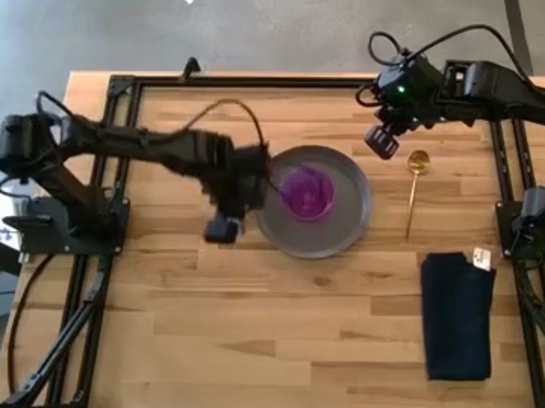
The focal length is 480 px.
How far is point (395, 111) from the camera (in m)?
0.784
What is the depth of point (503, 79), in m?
0.655
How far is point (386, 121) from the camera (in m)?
0.804
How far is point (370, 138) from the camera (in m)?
0.781
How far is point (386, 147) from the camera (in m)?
0.789
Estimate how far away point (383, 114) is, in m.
0.824
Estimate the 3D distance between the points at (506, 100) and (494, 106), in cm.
1.7
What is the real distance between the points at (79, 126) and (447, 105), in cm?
51.7
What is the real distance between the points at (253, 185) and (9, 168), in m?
0.392
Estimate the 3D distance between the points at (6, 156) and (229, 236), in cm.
37.5
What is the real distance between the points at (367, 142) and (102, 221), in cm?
52.7
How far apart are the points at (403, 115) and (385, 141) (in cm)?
5.1
